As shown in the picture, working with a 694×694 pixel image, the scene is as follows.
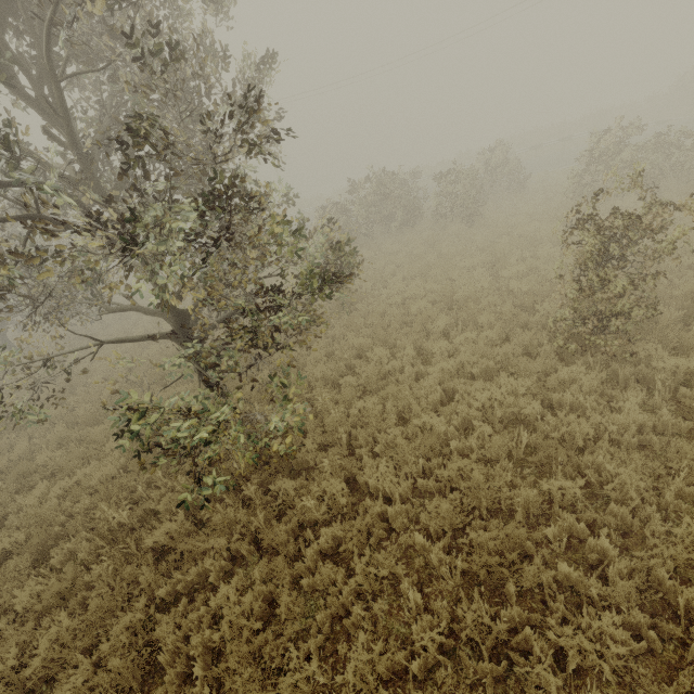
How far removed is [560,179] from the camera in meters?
18.4

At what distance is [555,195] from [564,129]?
2005 cm

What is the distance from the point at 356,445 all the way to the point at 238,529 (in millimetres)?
2426

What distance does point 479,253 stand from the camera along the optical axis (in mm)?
13531

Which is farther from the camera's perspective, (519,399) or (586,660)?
(519,399)

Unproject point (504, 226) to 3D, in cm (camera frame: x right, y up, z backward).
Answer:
(644, 494, -1417)

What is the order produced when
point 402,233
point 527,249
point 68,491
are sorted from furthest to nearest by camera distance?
1. point 402,233
2. point 527,249
3. point 68,491

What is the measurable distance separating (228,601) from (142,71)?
6.94 metres

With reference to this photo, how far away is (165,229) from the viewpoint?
471 cm

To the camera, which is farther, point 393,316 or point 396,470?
point 393,316

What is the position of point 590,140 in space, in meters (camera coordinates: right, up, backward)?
(9.58, 8.13, -13.66)

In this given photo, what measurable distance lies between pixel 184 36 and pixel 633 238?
31.2ft

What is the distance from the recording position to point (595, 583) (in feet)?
12.0

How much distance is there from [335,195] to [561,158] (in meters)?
22.2

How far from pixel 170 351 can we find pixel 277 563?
10.2 m

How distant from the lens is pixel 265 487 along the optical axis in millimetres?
6445

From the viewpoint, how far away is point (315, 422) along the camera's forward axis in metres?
7.43

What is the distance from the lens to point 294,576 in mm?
4859

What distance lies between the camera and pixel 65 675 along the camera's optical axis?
4.50 meters

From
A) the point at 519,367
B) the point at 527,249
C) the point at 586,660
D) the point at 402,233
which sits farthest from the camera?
the point at 402,233

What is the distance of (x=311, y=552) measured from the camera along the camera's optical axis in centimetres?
480

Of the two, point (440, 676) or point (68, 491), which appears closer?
point (440, 676)

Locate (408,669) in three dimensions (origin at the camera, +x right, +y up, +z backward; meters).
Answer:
(0.63, -3.30, -3.55)
